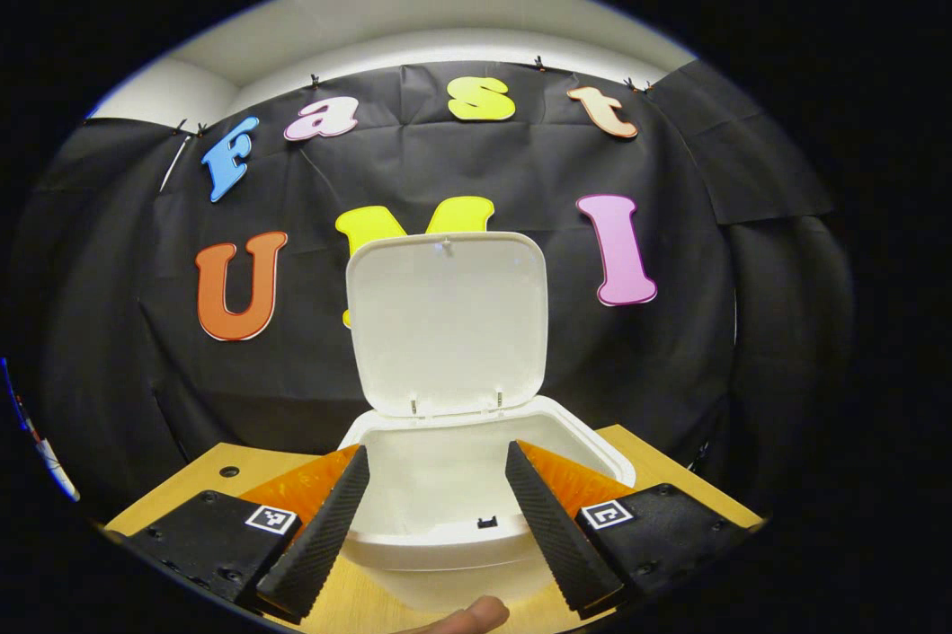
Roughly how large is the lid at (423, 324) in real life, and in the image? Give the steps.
Real size ≈ 17.5 cm
Endpoints: (351, 330), (547, 316)
Size in the image = √((547 - 351)² + (330 - 316)²) = 196 px
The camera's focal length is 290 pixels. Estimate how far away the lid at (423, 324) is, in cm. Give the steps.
Distance from the camera = focal length × real size / size in the image = 290 × 17.5 / 196 = 25.9 cm
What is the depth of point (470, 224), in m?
0.550
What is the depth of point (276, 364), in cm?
54.9
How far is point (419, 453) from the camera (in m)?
0.259
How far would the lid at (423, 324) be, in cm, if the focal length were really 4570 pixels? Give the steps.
Distance from the camera = focal length × real size / size in the image = 4570 × 17.5 / 196 = 408.0 cm
